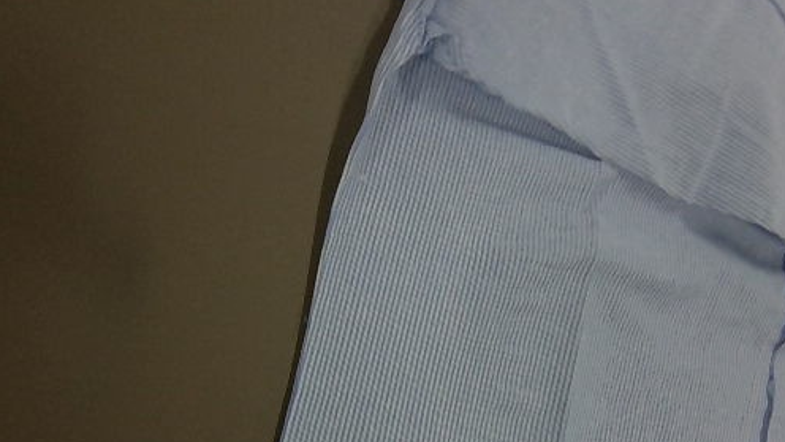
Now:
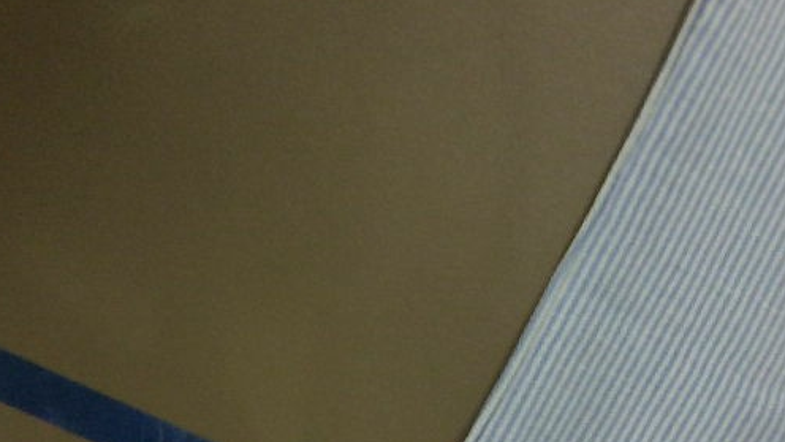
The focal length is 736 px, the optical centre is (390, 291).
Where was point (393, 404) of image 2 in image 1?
out of view
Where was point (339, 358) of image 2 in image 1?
out of view
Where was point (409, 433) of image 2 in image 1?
out of view
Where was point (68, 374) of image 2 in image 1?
out of view
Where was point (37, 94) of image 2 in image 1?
out of view
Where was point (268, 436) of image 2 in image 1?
out of view
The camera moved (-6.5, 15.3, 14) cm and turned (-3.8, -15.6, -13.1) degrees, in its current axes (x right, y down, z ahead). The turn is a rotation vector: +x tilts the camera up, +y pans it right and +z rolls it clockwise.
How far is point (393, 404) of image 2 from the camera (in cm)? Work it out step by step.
Same point in image 1: out of view, so can't triangulate
Depth by eye ≈ 15.9 cm
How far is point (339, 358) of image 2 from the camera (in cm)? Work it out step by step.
Same point in image 1: out of view, so can't triangulate
Depth by eye ≈ 15.6 cm
